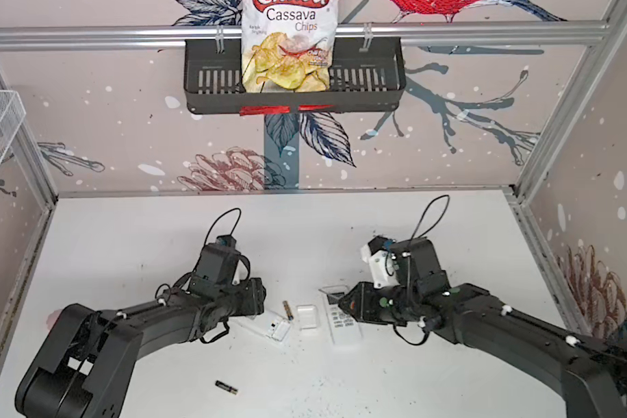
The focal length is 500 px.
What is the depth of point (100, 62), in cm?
102.3
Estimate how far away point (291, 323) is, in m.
1.00
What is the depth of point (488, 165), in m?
1.22
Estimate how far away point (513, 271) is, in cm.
108.2
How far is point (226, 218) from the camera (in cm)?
78.1
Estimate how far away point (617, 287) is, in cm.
95.2
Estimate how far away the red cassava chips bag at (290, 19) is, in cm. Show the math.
Edge pixels: (242, 19), (337, 19)
Physical size: about 16.6 cm
Size in pixels = 337 - 242 = 95 px
Distance from the camera = focal length * physical size / size in pixels = 500 * 16.6 / 95 = 87.4 cm
